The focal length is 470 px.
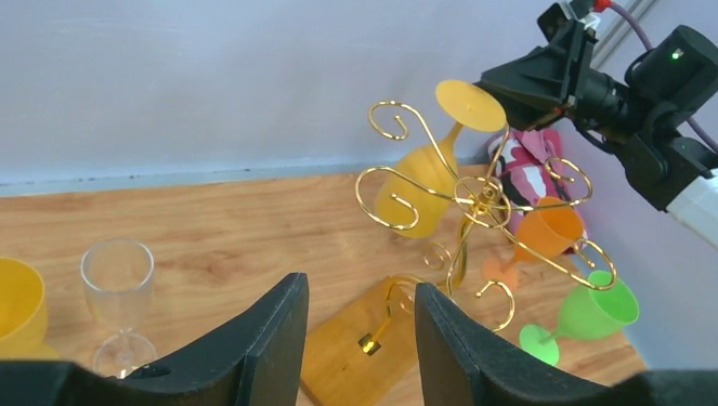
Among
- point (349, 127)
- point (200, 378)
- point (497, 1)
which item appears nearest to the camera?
point (200, 378)

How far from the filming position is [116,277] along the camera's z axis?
1.312ft

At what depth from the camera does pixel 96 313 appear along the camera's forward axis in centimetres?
39.4

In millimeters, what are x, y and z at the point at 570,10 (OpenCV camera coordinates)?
(231, -210, 519)

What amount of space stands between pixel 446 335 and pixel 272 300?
4.7 cm

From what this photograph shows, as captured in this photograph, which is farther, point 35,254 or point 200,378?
point 35,254

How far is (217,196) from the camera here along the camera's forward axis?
71.3cm

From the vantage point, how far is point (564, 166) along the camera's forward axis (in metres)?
0.99

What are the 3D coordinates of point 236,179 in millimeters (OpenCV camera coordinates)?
(-198, -38, 760)

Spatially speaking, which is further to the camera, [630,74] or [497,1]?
[497,1]

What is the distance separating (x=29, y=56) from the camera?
1.680 feet

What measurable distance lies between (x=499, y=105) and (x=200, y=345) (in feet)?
1.45

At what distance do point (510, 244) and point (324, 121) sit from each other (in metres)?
0.42

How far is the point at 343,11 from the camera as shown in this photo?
24.52 inches

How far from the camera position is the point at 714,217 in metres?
0.44

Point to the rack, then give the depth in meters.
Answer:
(478,198), 0.408 meters

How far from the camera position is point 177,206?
67.6cm

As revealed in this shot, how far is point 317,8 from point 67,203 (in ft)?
1.37
